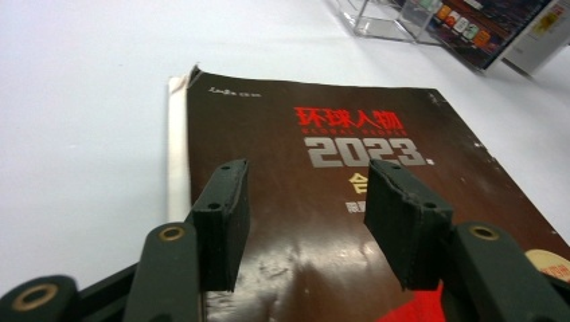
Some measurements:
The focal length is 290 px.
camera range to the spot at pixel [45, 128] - 14.6 cm
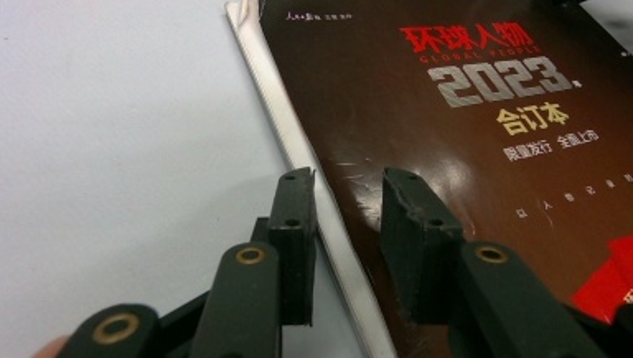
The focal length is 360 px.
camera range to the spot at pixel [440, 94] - 15.1 cm
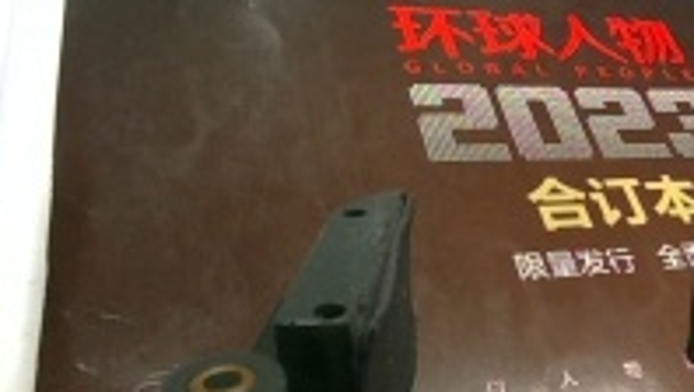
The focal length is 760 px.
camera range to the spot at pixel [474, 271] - 14.2 cm
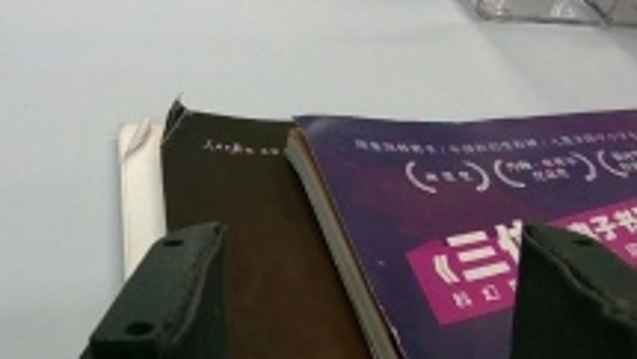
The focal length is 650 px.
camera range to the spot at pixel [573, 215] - 20.5 cm
